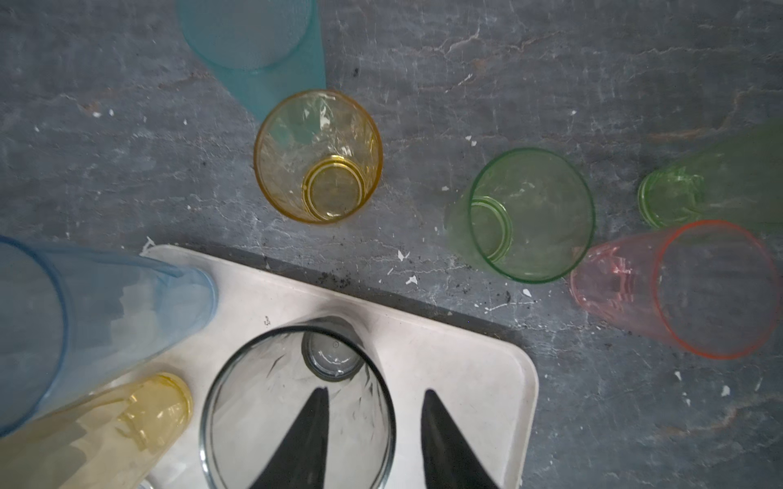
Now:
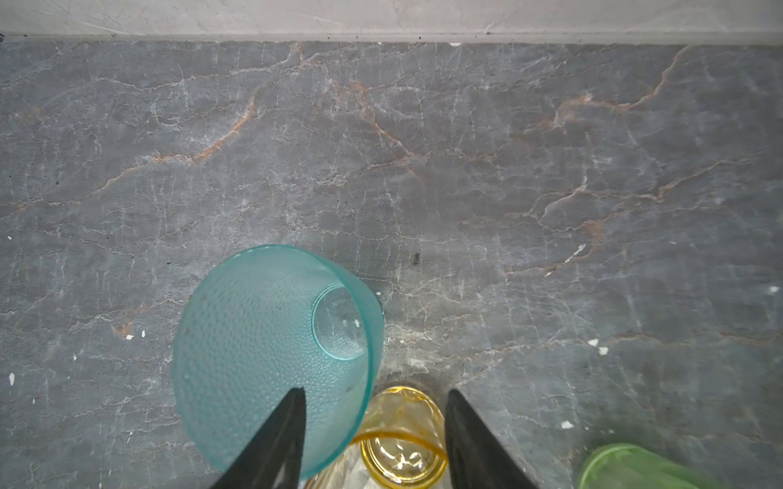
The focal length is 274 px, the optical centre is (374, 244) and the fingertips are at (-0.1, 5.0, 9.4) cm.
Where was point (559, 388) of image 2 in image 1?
[443, 166]
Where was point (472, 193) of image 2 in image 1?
[401, 29]
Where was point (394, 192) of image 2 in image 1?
[343, 20]
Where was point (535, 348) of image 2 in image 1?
[431, 139]
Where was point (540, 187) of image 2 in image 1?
[449, 31]
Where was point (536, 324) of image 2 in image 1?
[434, 123]
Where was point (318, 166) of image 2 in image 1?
out of view
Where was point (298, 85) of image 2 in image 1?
out of view
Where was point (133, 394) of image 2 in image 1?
[101, 161]
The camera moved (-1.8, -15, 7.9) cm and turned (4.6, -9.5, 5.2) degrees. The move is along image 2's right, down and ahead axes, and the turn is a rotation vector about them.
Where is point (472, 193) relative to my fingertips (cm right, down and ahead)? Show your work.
In image 1: (401, 29)
Lens distortion: small, but non-square pixels can throw off triangulation
Estimated depth ≈ 20.9 cm
Right of the camera ≈ 7.5 cm
Down from the camera ≈ -3.7 cm
From the fingertips = (right, down, depth) - fingertips = (7.5, -3.7, 20.9) - (-0.1, 5.0, 9.4) = (7.6, -8.7, 11.5) cm
If I closed now, would that point be between the fingertips? no
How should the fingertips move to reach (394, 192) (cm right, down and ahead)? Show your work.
In image 1: (343, 20)
Lens distortion: small, but non-square pixels can throw off triangulation
Estimated depth ≈ 21.9 cm
Right of the camera ≈ 1.6 cm
Down from the camera ≈ -3.9 cm
From the fingertips = (right, down, depth) - fingertips = (1.6, -3.9, 21.9) - (-0.1, 5.0, 9.4) = (1.7, -8.9, 12.5) cm
If I closed now, would that point be between the fingertips? no
